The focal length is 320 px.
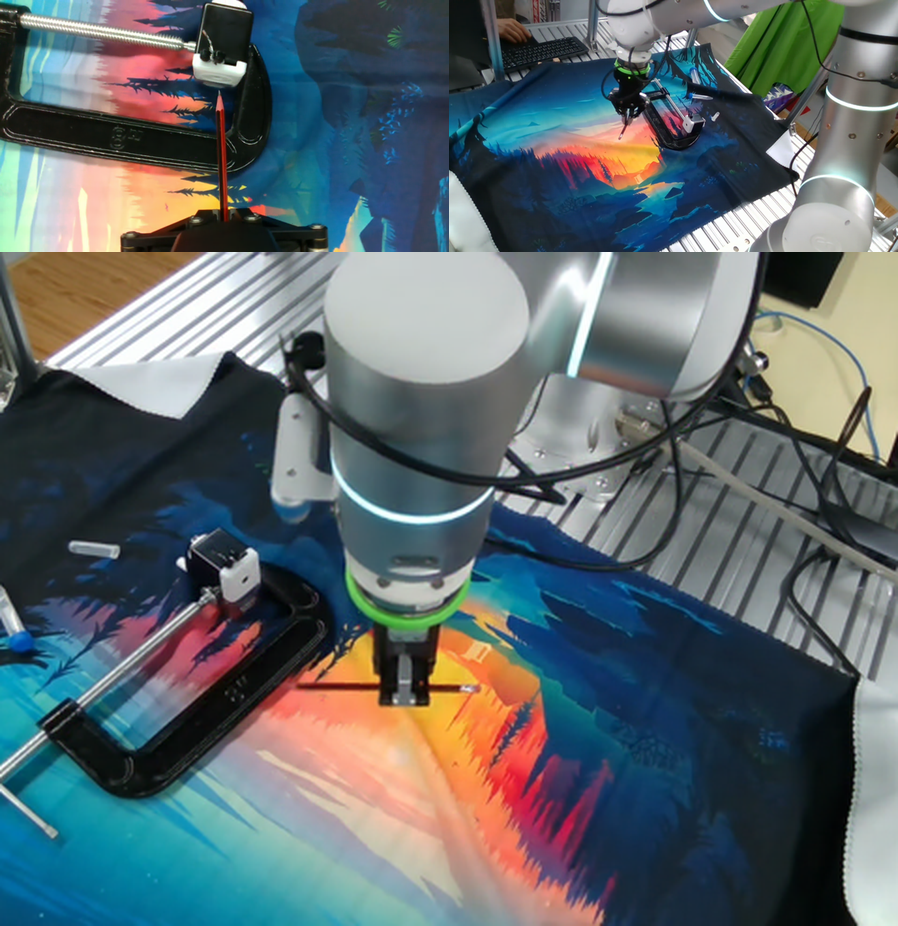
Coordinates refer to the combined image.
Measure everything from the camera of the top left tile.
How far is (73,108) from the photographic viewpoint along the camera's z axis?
0.327m

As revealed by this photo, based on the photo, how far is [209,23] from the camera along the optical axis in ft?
0.872

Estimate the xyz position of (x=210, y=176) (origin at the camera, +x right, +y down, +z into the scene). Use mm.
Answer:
(-18, 50, 340)

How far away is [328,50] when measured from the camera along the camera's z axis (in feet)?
1.155

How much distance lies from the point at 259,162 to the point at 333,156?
84mm

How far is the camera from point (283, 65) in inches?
13.74

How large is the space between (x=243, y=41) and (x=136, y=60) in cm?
12.8

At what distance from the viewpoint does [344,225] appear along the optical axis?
350 mm

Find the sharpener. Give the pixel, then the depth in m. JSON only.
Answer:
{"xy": [222, 45], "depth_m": 0.265}

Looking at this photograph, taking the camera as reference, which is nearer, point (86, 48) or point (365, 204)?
point (86, 48)

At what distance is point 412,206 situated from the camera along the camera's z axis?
14.01 inches

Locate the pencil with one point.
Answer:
(222, 157)

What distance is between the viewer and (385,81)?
348mm

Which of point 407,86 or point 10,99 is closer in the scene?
point 10,99

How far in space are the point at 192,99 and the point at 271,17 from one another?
0.415 feet

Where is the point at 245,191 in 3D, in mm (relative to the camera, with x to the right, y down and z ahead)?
(20, 65, 338)

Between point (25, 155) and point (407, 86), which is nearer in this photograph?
point (25, 155)

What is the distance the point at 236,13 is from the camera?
27.0 cm

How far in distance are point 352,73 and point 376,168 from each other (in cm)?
10.9
